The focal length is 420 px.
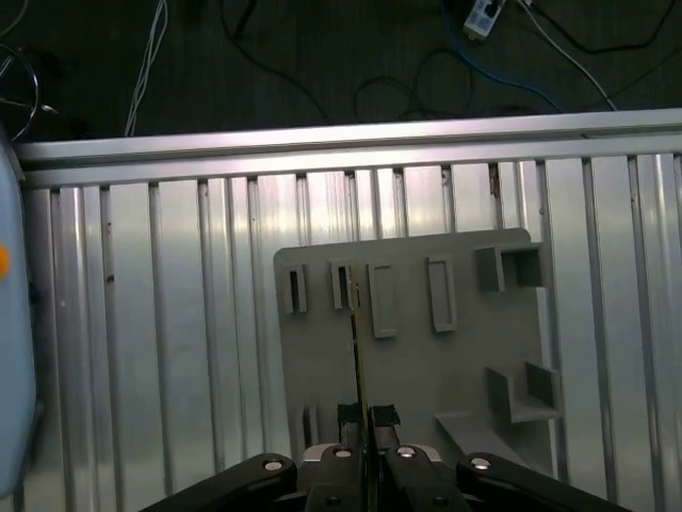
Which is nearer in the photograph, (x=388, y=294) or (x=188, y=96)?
(x=388, y=294)

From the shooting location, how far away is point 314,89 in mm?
1184

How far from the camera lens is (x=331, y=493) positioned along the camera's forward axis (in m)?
0.092

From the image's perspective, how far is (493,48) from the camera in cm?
119.6

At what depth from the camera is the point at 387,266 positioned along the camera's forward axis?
324mm

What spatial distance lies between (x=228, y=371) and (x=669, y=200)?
39.3 centimetres

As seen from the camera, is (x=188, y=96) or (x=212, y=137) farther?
(x=188, y=96)

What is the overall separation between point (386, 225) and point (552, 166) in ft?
0.486

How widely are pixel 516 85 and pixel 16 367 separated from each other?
1.295 m

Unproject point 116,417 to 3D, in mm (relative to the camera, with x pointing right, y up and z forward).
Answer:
(-179, -125, 334)

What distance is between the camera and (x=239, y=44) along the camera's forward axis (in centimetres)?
118.6

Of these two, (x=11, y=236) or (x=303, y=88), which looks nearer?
(x=11, y=236)

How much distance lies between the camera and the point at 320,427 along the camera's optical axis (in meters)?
0.329

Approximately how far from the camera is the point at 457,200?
34.6 cm

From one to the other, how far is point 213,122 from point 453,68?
695 millimetres

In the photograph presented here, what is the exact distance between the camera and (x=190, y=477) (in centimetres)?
33.4

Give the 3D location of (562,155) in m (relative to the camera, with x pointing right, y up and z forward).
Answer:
(0.185, 0.089, 0.350)

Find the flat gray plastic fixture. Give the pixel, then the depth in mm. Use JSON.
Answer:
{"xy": [426, 373], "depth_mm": 333}
